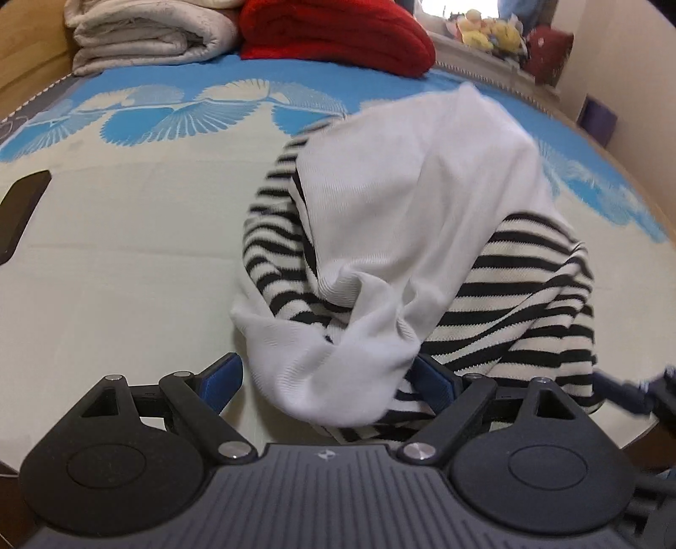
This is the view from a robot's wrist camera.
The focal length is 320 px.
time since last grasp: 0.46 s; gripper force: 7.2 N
I'd like the distance from the camera to the surface at 335,64.
29.3 inches.

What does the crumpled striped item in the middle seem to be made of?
Soft fabric

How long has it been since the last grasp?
0.46 s

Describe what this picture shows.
A black gripper with blue-tipped fingers faces a crumpled white and black-striped garment on a pale surface with a blue fan-like pattern, with folded bedding behind it and some plush toys by a window.

Tell me whether the surface at 132,476 is closer to the camera than the surface at 147,267. Reply YES or NO.
YES.

Is the red pillow near 333,33 more than 11 inches from where the picture was taken? Reply YES or NO.
YES.

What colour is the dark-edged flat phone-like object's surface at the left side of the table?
It is dark brown or black.

